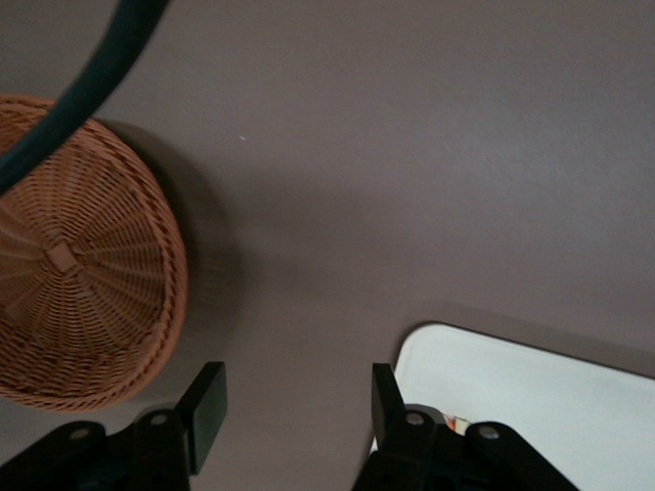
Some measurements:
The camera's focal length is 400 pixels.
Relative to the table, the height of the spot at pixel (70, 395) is 49 millimetres.
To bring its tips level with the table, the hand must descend 216 millimetres.
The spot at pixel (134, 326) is 15 millimetres above the table.
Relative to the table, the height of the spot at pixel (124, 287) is 18 millimetres.
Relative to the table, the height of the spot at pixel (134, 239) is 16 millimetres.
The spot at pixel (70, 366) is 24 millimetres above the table.
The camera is 362 millimetres above the table.
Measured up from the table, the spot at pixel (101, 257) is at 18 millimetres.
